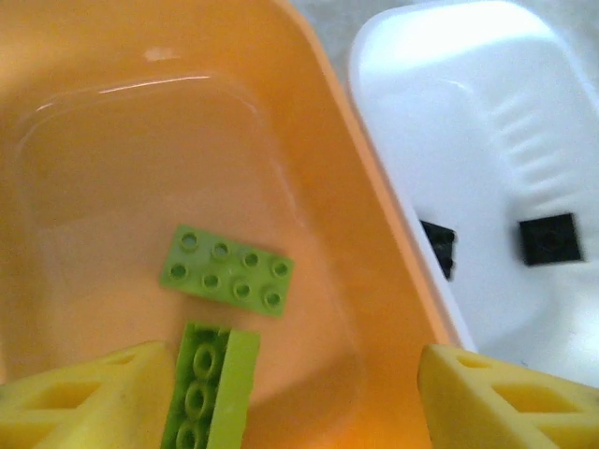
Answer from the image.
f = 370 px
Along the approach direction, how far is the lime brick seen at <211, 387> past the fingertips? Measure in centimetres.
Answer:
4.6
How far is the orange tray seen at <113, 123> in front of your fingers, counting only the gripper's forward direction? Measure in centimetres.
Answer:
12.9
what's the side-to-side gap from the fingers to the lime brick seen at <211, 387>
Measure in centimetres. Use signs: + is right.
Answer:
-3.8
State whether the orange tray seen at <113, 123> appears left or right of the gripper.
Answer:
left
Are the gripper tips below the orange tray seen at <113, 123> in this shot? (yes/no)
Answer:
yes
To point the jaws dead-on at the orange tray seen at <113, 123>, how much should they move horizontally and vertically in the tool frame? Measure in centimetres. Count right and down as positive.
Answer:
[-9.7, -3.7]
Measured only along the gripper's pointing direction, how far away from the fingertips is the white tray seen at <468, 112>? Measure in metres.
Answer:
0.214
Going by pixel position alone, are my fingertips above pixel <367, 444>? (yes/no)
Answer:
yes
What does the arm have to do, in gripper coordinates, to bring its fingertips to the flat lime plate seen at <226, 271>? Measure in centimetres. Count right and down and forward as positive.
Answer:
[-3.5, 2.9, 8.7]
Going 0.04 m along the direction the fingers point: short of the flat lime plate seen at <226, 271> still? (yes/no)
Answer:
yes
